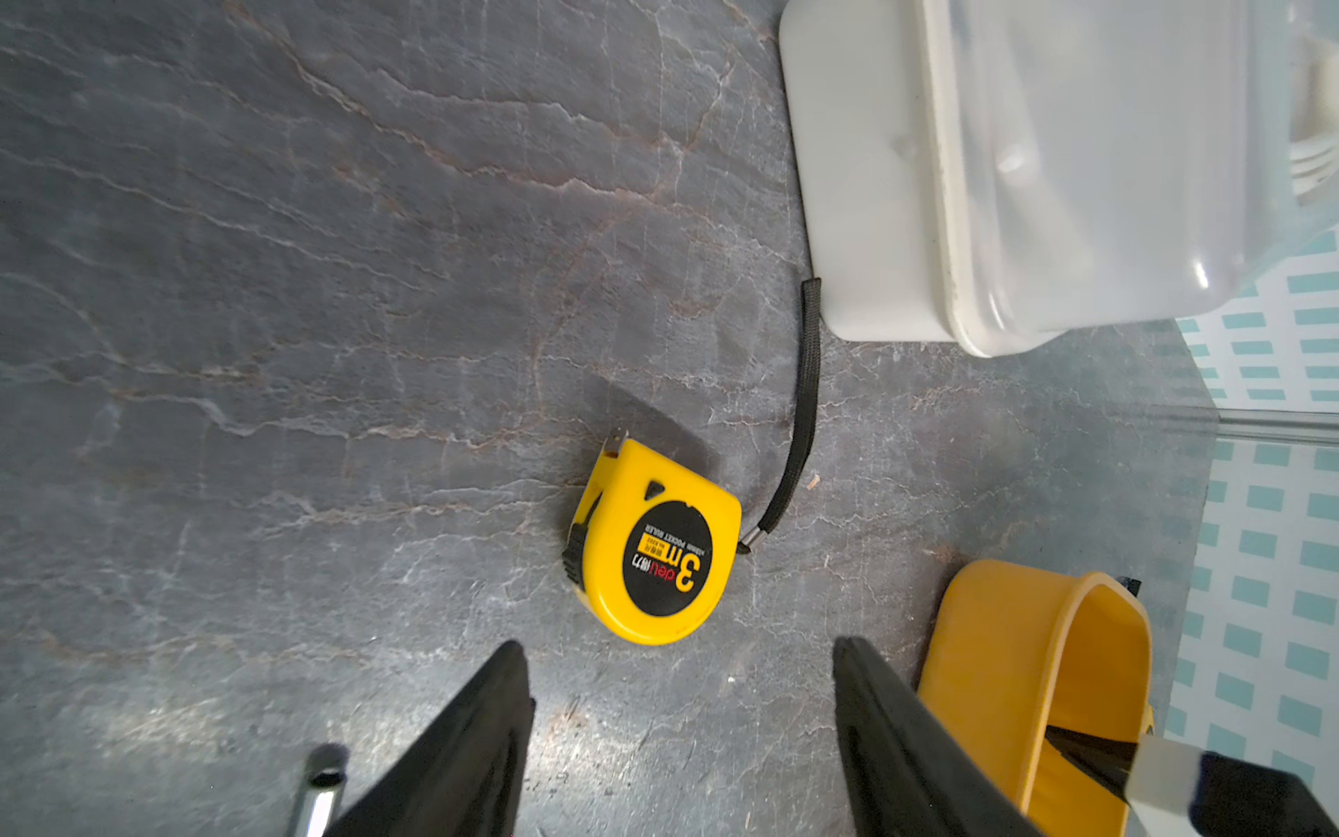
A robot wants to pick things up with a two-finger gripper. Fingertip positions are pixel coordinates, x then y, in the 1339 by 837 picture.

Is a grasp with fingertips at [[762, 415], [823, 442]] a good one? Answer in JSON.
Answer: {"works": true}

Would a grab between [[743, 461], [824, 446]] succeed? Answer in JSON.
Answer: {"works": true}

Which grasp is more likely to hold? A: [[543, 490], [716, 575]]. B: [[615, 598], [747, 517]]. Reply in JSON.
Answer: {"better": "A", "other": "finger_hits_object"}

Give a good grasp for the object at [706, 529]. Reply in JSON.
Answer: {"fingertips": [[576, 655], [679, 423]]}

